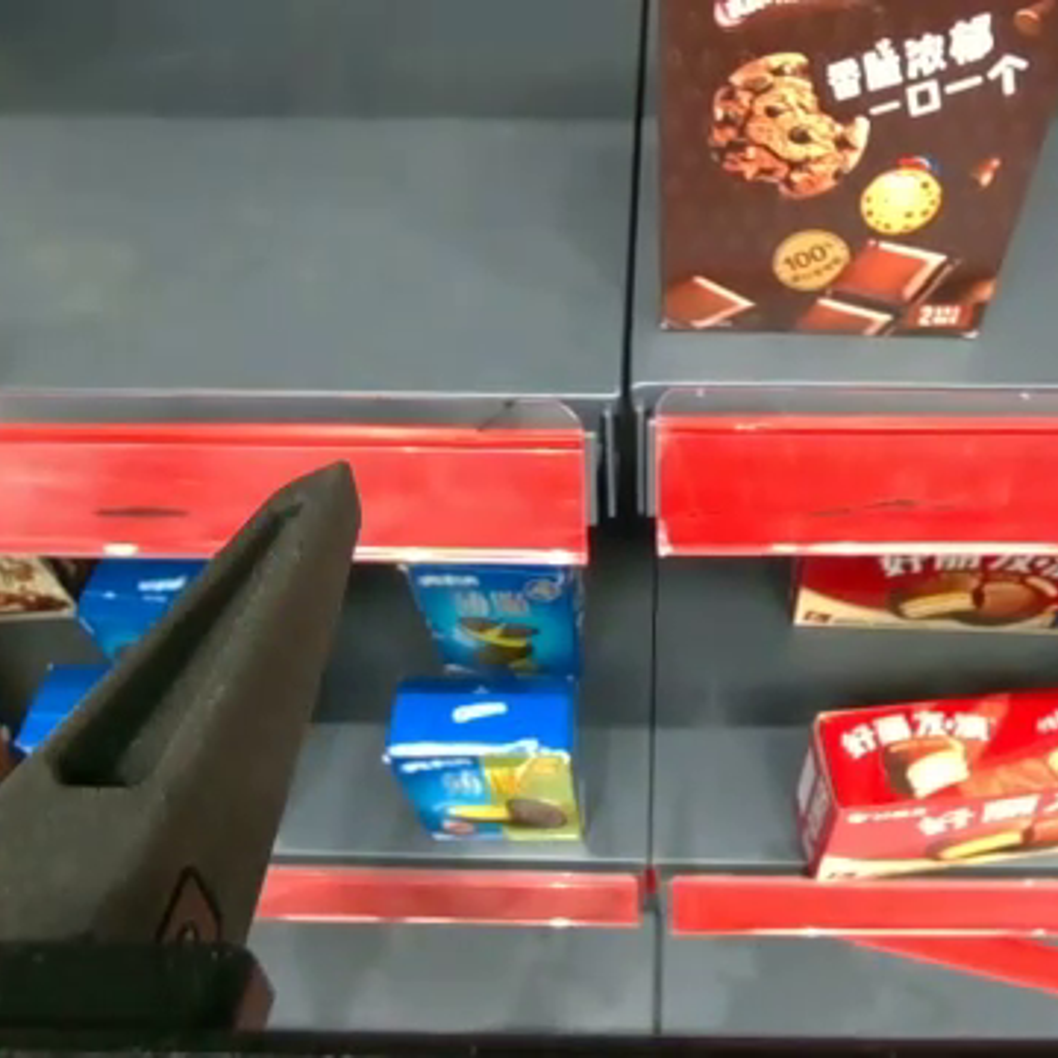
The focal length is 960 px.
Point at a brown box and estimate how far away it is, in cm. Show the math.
Location: (853, 107)
Edge pixels: (662, 168), (1033, 168)
Apparent size = 1033 - 662 = 371 px
Actual size ≈ 9.0 cm
Depth = focal length * actual size / apparent size = 960 * 9.0 / 371 = 23.3 cm
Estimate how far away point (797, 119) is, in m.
0.224
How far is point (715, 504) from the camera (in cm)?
27.0
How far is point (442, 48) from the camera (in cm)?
37.8
